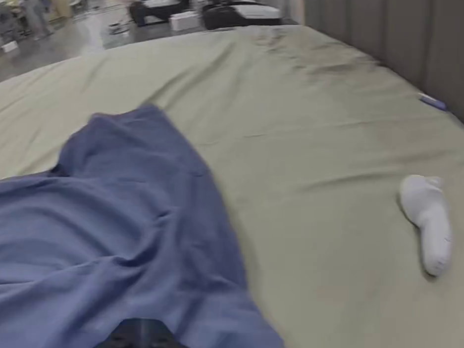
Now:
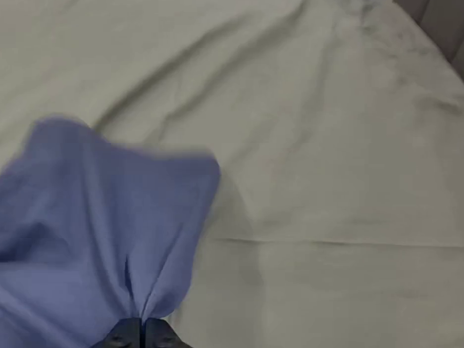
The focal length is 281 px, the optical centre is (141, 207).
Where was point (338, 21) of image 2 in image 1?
[252, 52]
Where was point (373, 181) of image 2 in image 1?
[274, 112]
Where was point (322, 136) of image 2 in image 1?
[239, 104]
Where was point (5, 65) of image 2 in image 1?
[59, 116]
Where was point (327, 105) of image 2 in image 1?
[241, 92]
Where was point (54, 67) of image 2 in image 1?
[90, 112]
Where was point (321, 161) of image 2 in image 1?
[239, 113]
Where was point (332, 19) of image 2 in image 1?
[248, 52]
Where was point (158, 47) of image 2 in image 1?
[144, 93]
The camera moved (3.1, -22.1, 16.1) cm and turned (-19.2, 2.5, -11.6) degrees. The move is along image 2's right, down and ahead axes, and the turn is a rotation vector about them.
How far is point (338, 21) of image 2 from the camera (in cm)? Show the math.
In image 1: (252, 52)
Lens distortion: too large to triangulate
Estimated depth ≈ 33.7 cm
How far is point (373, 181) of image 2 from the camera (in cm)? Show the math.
In image 1: (274, 112)
Lens distortion: too large to triangulate
Estimated depth ≈ 20.5 cm
